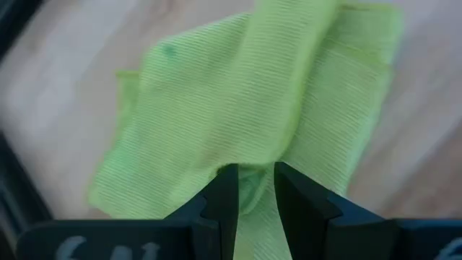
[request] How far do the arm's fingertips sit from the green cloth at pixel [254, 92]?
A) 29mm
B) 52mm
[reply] B
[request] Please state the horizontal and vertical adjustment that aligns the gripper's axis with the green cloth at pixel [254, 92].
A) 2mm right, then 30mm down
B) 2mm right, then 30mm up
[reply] B
